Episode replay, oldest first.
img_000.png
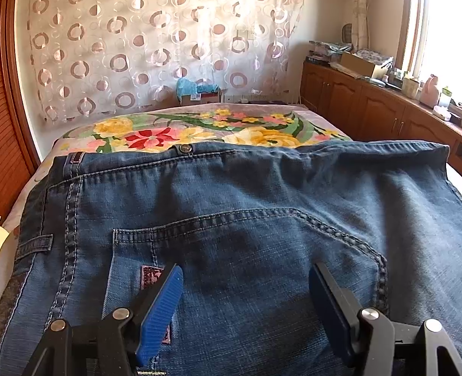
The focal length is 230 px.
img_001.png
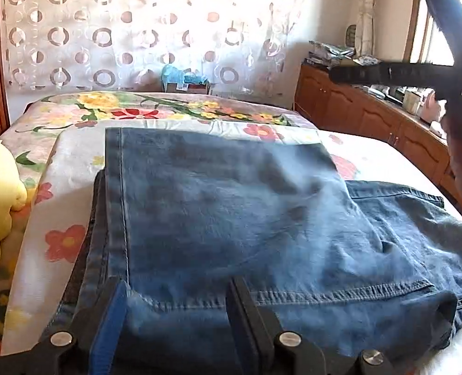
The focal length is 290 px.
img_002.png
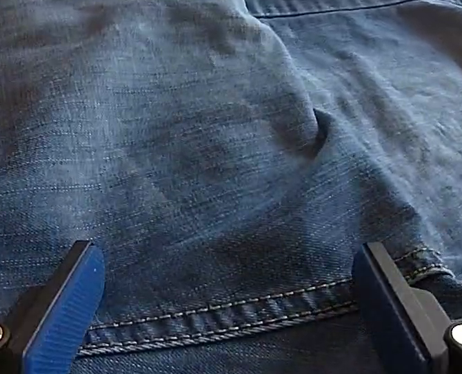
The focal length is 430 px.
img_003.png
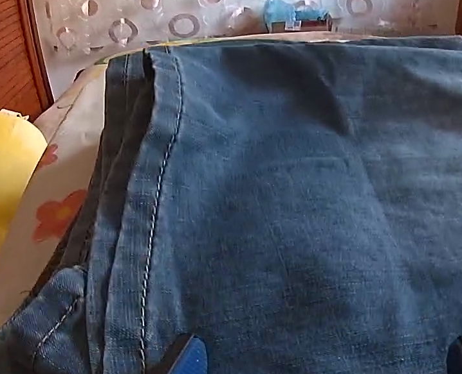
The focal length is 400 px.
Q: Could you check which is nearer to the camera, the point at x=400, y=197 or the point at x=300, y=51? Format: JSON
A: {"estimate": "point at x=400, y=197"}
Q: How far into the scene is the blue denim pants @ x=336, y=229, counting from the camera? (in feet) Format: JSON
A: {"estimate_ft": 0.5}
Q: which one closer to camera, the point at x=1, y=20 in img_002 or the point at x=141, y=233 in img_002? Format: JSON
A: {"estimate": "point at x=141, y=233 in img_002"}
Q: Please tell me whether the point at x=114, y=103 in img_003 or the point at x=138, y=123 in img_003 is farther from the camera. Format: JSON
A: {"estimate": "point at x=114, y=103 in img_003"}
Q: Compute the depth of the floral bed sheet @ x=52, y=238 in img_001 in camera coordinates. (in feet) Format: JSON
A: {"estimate_ft": 0.6}
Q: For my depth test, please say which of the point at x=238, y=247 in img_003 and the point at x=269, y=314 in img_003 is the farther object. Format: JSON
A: {"estimate": "point at x=238, y=247 in img_003"}
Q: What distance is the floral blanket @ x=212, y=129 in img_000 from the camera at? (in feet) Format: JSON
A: {"estimate_ft": 3.2}
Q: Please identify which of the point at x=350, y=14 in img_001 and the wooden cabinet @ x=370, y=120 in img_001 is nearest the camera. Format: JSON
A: {"estimate": "wooden cabinet @ x=370, y=120 in img_001"}
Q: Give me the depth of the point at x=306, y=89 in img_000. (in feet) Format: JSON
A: {"estimate_ft": 6.3}
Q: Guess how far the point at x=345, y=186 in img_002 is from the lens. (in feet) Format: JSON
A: {"estimate_ft": 0.4}
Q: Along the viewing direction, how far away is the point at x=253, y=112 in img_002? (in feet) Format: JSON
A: {"estimate_ft": 0.5}
